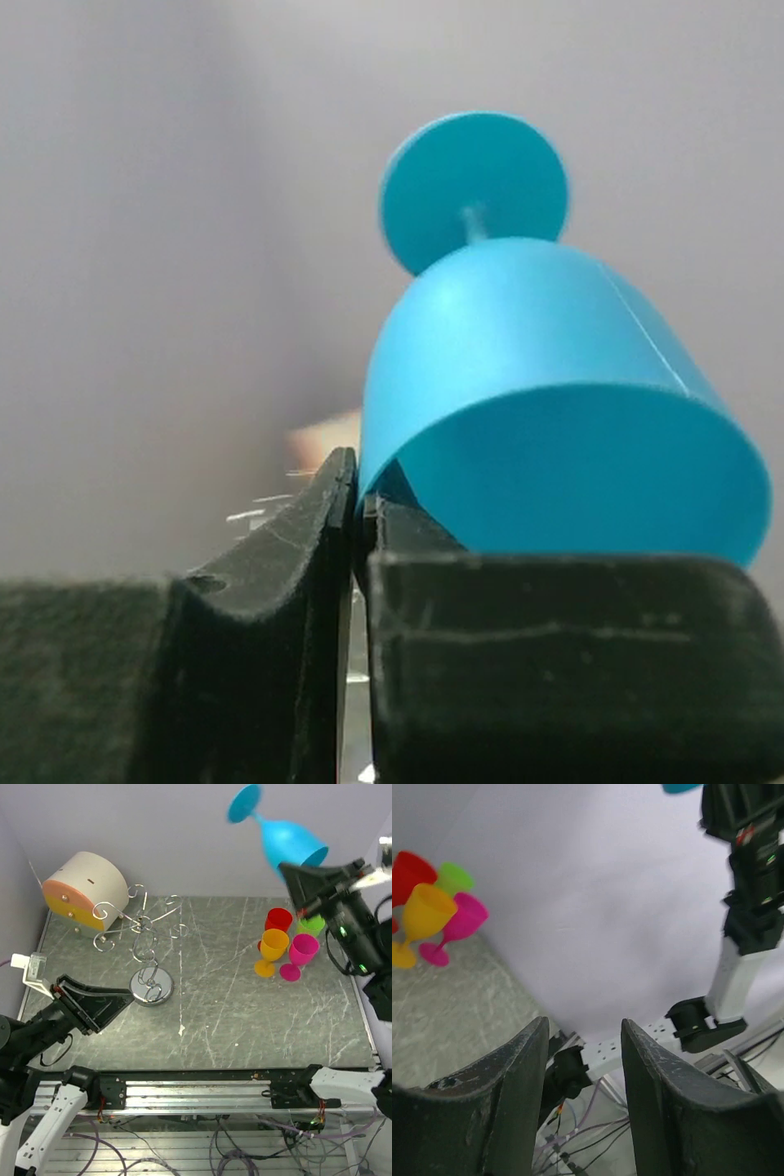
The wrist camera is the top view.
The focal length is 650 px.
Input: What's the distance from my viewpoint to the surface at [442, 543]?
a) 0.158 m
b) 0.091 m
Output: b)
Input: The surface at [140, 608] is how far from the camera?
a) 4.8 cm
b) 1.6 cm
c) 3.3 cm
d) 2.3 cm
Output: c)
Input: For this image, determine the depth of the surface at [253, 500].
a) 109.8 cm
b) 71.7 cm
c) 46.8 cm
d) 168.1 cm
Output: a)
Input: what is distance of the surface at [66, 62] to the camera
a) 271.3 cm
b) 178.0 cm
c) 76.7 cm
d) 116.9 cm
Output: c)
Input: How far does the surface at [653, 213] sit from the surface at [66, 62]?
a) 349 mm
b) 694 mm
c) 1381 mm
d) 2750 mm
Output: b)
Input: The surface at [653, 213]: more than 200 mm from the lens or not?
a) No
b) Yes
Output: b)
